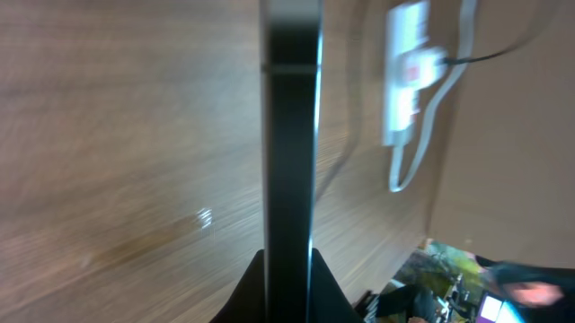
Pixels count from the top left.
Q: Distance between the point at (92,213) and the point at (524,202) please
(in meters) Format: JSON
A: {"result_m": 0.892}
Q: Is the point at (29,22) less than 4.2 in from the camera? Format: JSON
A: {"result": false}
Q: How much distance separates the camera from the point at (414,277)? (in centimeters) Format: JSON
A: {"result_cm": 227.1}
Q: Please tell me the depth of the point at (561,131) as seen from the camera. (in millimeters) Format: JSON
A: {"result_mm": 639}
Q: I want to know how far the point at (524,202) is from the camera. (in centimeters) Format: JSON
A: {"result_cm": 71.6}
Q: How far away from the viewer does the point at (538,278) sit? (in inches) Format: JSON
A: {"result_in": 7.8}
